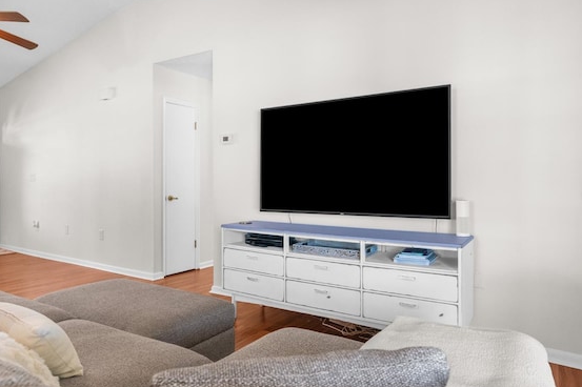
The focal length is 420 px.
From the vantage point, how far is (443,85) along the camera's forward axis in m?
2.82

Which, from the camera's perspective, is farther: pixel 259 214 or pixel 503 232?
pixel 259 214

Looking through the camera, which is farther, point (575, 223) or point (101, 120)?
point (101, 120)

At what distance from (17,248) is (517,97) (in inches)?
271

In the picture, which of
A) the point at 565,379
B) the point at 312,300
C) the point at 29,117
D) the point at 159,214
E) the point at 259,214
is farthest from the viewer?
the point at 29,117

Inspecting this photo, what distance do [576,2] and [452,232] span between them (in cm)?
156

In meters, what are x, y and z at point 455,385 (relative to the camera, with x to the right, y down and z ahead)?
(0.44, 0.51, 1.11)

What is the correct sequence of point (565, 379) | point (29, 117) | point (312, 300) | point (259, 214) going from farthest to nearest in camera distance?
1. point (29, 117)
2. point (259, 214)
3. point (312, 300)
4. point (565, 379)

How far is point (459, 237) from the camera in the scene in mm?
2711

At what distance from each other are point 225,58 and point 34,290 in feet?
9.81

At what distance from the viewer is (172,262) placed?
15.8ft

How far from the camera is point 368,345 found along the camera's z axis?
4.69 ft

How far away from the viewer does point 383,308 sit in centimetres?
266

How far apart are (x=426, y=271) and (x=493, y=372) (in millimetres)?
1364

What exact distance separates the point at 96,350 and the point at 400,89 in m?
2.54

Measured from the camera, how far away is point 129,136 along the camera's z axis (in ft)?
15.8

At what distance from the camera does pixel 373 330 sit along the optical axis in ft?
10.2

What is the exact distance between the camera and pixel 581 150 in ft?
8.10

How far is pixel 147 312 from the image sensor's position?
2032 mm

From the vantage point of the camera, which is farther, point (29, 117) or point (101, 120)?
point (29, 117)

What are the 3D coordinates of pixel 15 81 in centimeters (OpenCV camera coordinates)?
(-426, -173, 637)

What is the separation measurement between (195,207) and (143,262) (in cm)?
90

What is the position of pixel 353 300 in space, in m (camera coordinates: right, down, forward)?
(0.41, 0.71, 2.78)
